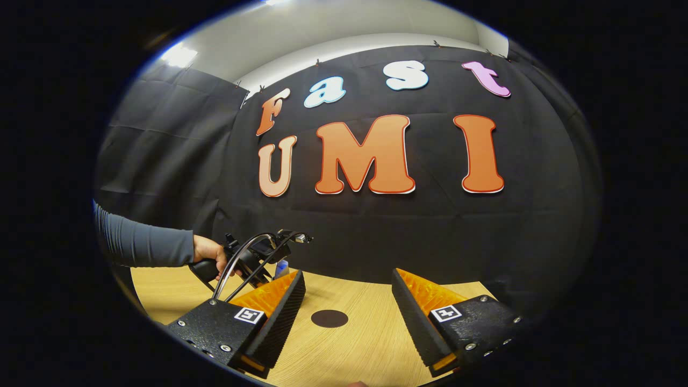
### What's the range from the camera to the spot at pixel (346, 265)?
24.1 inches

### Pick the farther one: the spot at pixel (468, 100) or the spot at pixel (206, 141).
the spot at pixel (206, 141)

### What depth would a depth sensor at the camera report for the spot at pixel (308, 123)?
27.5 inches

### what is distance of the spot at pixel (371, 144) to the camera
22.1 inches

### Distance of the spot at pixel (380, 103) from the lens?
21.7 inches

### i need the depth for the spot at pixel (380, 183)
21.6 inches

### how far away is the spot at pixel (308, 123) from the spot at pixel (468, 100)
26.9 inches

